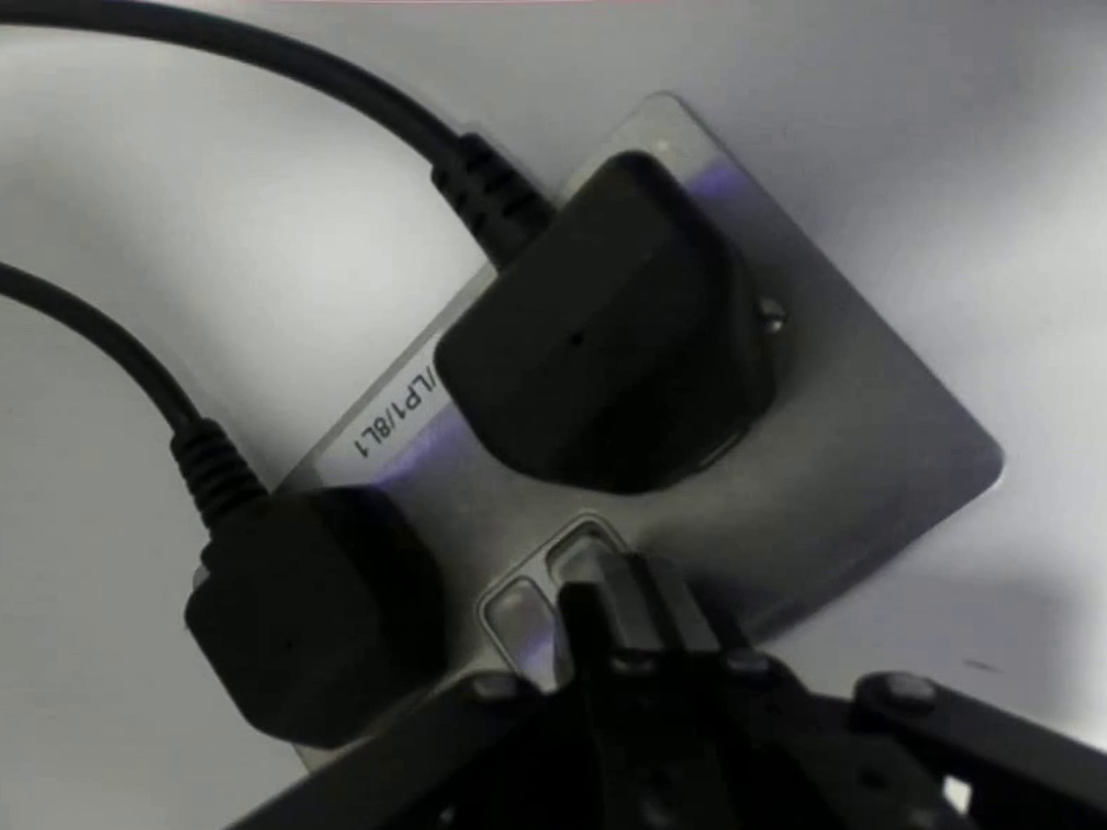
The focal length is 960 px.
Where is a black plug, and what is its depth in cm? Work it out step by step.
Pixel: (605, 353)
Edges: (500, 461), (731, 246)
Size in pixels = sqrt((731 - 500)^2 + (461 - 246)^2) = 316 px
True size ≈ 4.8 cm
Distance = focal length * true size / size in pixels = 960 * 4.8 / 316 = 14.6 cm
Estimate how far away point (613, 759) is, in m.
0.099
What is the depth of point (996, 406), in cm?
14.7
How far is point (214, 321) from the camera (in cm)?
21.5
